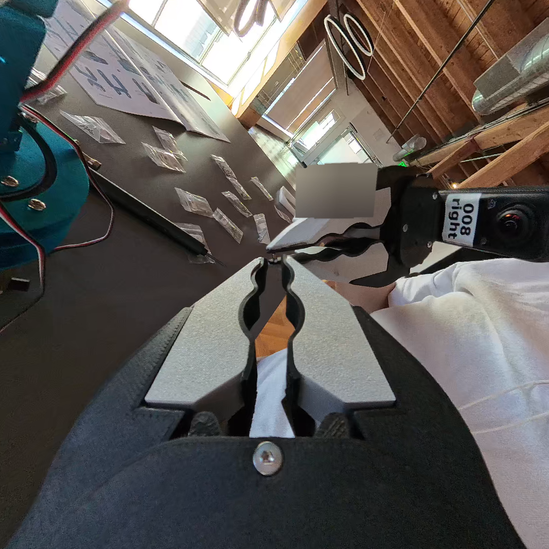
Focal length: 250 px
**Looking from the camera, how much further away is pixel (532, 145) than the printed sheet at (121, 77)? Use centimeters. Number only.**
169.9

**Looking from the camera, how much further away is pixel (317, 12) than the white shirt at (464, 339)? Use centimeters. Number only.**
490.8

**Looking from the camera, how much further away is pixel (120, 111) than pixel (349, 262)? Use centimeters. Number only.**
20.5

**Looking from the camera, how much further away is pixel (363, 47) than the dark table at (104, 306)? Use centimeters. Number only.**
371.9

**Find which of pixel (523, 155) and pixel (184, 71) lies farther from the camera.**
pixel (523, 155)

